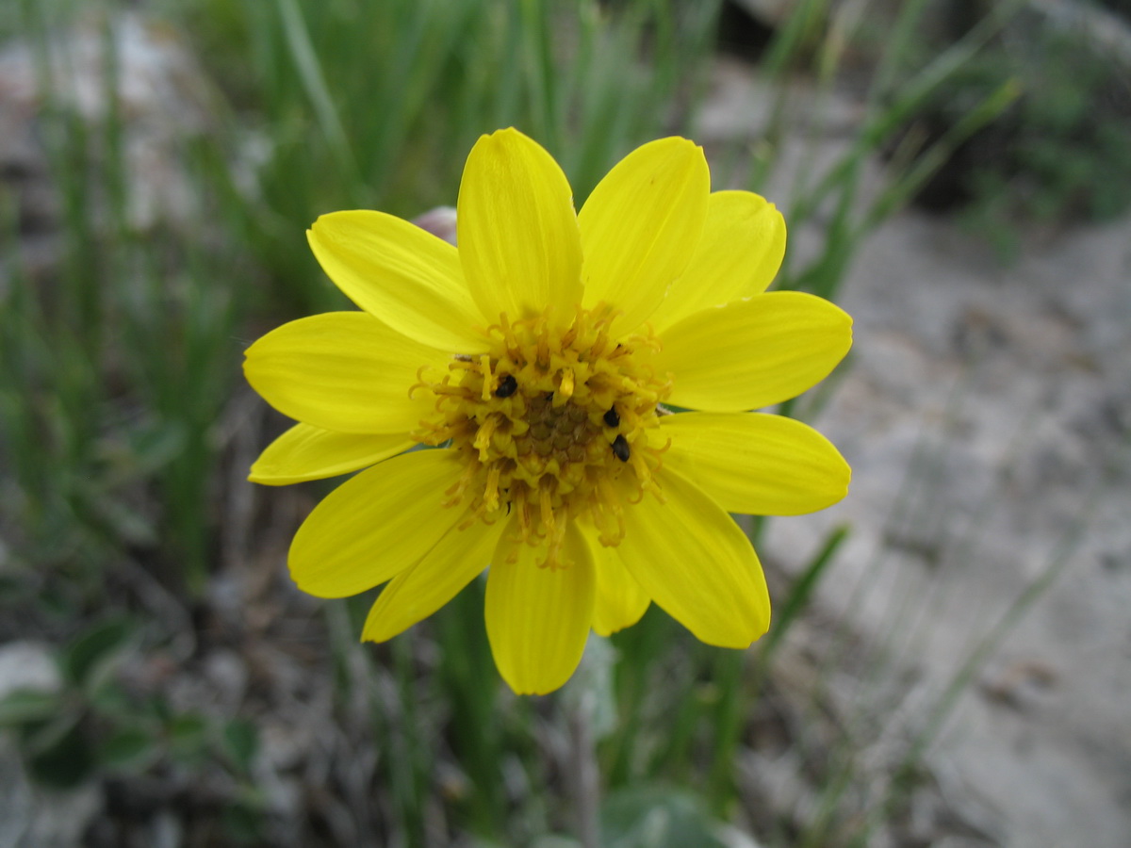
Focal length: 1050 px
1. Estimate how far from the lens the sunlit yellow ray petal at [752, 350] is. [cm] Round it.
About 9cm
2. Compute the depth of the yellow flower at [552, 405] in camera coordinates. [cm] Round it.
About 9cm
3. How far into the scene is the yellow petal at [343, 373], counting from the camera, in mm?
About 88mm
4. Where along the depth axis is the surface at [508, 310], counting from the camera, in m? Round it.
About 0.09m
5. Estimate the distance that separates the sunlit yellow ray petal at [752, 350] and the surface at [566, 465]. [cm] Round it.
About 2cm
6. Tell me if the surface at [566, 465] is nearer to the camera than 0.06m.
No
